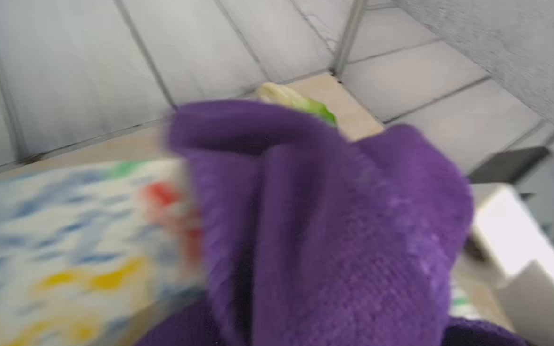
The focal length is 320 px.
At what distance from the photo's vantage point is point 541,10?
1.488 ft

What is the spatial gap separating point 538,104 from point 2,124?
2.807 feet

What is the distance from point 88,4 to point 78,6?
0.01 meters

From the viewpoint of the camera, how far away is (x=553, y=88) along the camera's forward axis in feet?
1.60

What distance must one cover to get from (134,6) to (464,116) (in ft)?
1.85

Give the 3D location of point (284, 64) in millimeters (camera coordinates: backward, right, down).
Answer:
(-742, 24, -242)

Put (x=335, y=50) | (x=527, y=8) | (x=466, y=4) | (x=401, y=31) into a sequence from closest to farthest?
(x=527, y=8)
(x=466, y=4)
(x=401, y=31)
(x=335, y=50)

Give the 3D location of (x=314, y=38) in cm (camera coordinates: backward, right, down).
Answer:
(-74.4, 9.7, -30.4)

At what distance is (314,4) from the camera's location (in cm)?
68.0

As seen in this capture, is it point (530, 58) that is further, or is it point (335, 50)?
point (335, 50)

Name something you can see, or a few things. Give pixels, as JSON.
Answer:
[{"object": "cloth", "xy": [323, 254]}, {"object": "blurred plate", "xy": [5, 254]}]

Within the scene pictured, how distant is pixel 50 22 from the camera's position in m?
0.45

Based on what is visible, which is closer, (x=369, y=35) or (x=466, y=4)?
(x=466, y=4)

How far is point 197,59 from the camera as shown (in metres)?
0.61

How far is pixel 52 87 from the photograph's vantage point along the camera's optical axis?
497 millimetres

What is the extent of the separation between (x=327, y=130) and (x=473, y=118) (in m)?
0.57

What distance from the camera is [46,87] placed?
0.49 meters

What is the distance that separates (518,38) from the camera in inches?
19.56
